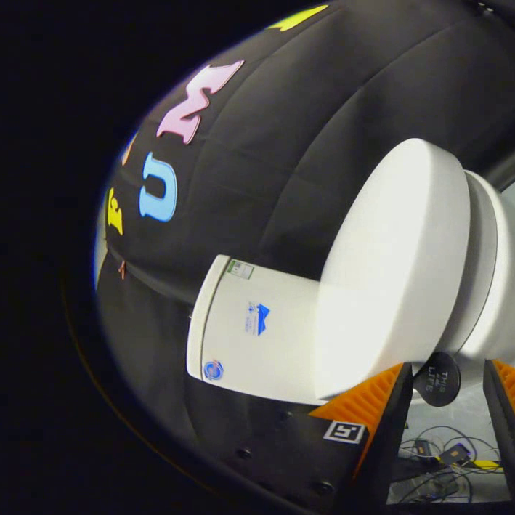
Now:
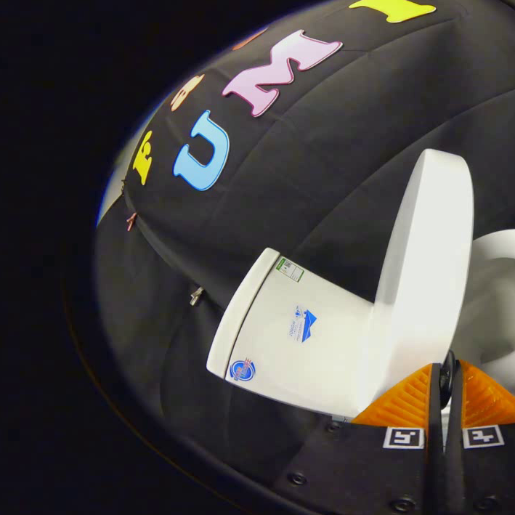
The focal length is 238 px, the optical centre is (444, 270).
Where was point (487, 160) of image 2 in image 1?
[416, 114]
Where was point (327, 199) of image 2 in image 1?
[269, 194]
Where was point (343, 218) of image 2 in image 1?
[290, 207]
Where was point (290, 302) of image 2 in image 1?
[243, 300]
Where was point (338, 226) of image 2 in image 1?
[288, 217]
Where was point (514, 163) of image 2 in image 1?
[446, 109]
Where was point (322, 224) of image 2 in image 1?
[273, 218]
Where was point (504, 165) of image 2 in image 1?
[435, 114]
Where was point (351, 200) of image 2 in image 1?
[290, 189]
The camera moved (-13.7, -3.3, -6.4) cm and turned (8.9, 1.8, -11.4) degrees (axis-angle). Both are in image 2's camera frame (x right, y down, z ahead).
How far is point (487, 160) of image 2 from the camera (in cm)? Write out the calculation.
Match in image 1: (416, 114)
Lens distortion: too large to triangulate
Estimated depth ≈ 62.8 cm
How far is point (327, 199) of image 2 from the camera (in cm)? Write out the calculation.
Match in image 1: (269, 194)
Lens distortion: too large to triangulate
Estimated depth ≈ 62.8 cm
